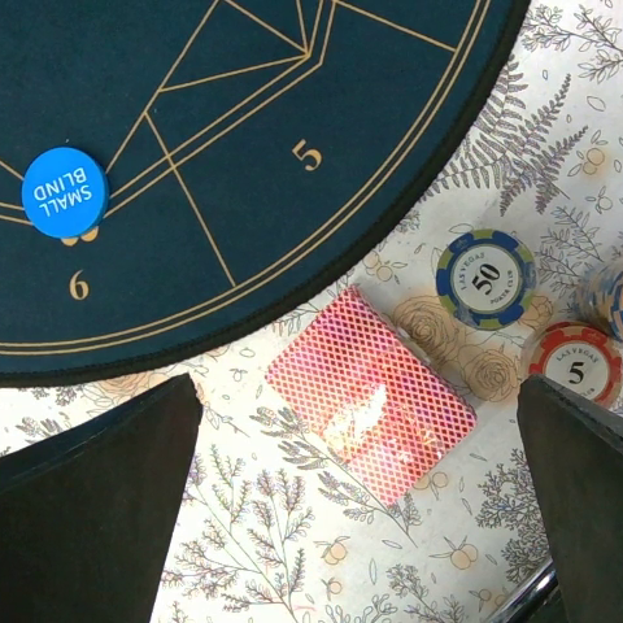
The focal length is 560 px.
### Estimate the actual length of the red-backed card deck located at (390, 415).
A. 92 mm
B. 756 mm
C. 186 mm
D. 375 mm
A

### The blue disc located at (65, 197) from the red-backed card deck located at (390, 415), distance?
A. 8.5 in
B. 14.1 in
A

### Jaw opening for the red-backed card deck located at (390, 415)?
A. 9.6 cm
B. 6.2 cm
B

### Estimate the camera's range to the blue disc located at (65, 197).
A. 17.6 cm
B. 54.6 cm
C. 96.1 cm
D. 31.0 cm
D

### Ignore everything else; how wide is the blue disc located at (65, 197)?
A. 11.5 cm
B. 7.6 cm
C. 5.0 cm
C

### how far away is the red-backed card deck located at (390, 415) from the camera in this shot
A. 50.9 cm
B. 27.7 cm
B

